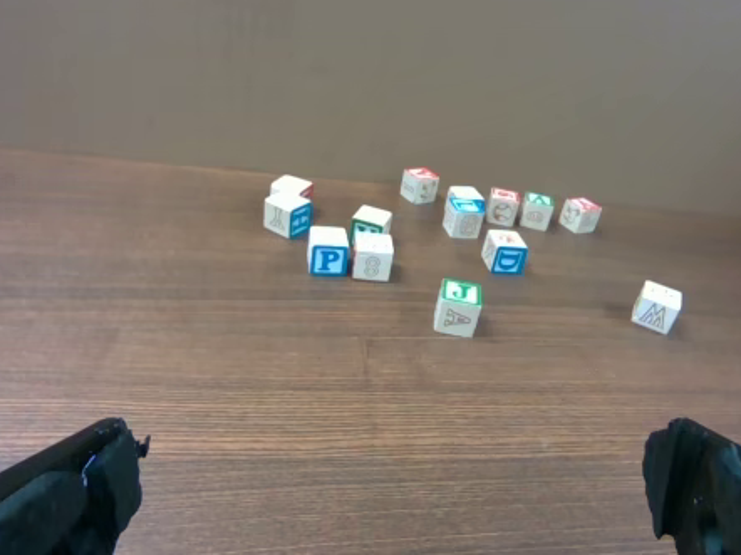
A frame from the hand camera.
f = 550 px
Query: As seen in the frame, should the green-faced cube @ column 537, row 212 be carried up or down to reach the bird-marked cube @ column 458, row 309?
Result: down
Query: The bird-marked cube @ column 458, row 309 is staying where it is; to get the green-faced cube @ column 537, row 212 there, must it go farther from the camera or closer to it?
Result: closer
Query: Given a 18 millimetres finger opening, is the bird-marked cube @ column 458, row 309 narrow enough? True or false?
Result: false
